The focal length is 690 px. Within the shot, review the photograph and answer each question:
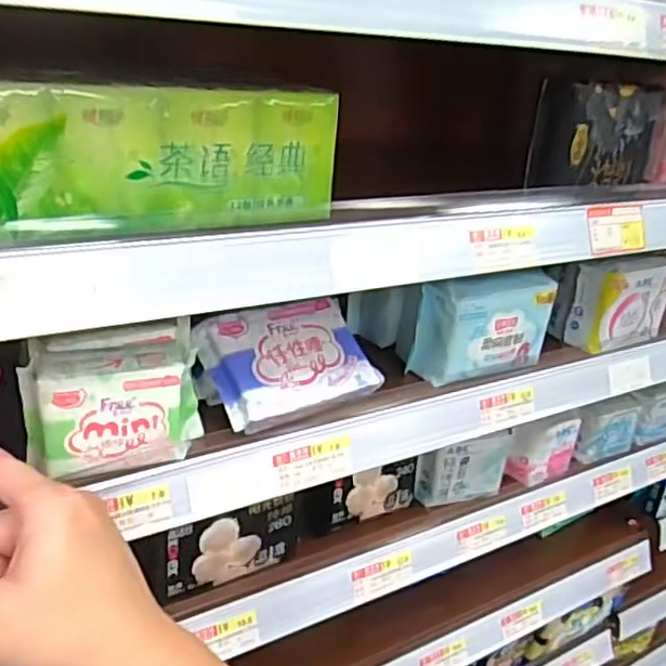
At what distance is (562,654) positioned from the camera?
3.241ft

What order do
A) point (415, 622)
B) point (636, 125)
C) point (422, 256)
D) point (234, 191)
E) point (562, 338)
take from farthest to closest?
point (415, 622), point (562, 338), point (636, 125), point (422, 256), point (234, 191)

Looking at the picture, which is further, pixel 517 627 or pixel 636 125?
pixel 517 627

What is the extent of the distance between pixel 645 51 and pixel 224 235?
32.2cm

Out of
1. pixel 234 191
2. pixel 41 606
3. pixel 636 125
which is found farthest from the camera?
pixel 636 125

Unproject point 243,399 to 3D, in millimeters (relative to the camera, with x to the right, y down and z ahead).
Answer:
(-62, 46, 478)

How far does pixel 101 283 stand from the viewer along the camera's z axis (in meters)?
0.40

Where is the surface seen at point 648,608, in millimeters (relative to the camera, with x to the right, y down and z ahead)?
(533, 465, 1139)

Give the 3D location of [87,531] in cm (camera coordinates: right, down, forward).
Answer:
(-12.1, 9.8, 34.1)

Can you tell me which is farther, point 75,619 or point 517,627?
point 517,627

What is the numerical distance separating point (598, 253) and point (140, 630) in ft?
1.44

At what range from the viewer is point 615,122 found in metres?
0.56

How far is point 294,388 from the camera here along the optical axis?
1.636ft

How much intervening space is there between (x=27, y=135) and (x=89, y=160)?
0.03 m

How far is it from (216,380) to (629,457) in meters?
0.55

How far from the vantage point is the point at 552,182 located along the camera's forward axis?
0.56m

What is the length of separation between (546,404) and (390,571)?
0.21m

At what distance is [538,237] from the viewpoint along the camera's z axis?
53.1 cm

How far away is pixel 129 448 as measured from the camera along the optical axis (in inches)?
16.83

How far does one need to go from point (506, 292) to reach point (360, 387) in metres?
0.15

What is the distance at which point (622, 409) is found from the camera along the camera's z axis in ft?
2.55

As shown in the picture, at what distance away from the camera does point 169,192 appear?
384 mm

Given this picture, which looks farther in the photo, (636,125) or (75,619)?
(636,125)
